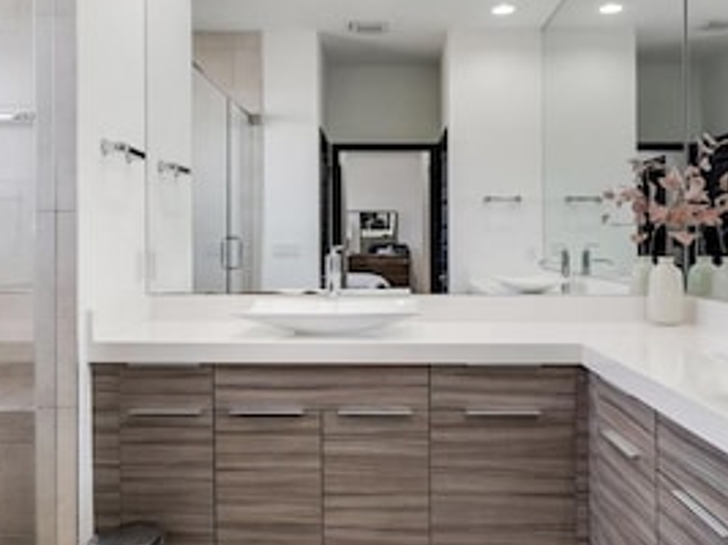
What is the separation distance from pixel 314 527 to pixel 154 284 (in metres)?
1.10

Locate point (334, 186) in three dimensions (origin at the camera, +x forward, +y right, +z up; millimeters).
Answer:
(2702, -112, 323)

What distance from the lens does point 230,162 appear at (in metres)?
2.73

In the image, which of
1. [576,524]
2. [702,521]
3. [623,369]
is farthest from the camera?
[576,524]

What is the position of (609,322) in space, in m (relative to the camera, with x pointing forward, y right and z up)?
(2.67, 0.90, -0.18)

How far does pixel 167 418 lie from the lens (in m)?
2.17

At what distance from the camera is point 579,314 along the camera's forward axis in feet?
8.97

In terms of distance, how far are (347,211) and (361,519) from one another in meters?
1.11

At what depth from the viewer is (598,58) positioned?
8.89 ft

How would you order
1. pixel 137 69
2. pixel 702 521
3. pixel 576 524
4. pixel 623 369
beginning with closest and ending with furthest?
pixel 702 521, pixel 623 369, pixel 576 524, pixel 137 69

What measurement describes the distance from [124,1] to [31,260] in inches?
37.8

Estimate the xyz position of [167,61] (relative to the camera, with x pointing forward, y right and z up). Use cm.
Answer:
(267, -73, 78)

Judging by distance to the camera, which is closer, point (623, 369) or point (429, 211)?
point (623, 369)

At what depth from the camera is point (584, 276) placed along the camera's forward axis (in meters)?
2.73

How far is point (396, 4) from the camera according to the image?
9.01 ft

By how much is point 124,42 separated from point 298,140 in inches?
27.0

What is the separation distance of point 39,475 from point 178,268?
0.90m

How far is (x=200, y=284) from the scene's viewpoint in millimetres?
2743

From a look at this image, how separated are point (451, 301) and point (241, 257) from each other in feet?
2.65

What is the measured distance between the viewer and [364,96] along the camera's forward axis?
8.88 feet

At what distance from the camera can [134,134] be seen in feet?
8.37

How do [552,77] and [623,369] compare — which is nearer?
[623,369]

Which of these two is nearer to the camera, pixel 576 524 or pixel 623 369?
pixel 623 369
